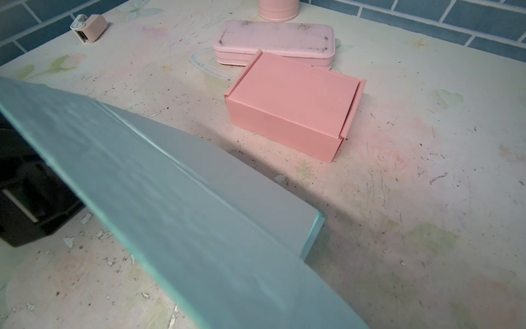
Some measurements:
Work out how far the small beige gadget is from the camera's viewpoint. [inches]

14.6 inches

Determine the physical width of the small beige gadget. [inches]

2.5 inches

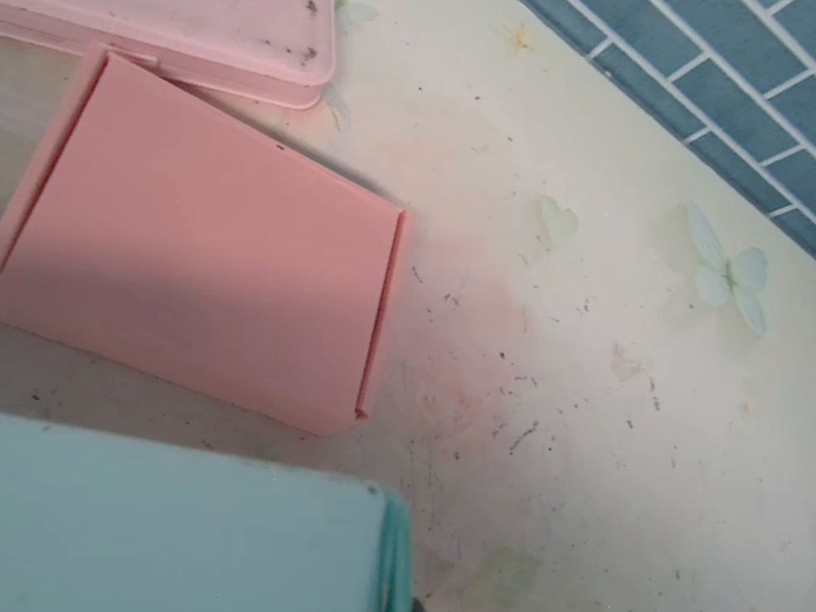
Work out how far the folded pink box is from the camera's viewpoint. [inches]

8.8 inches

Determine the physical width of the folded pink box. [inches]

6.0 inches

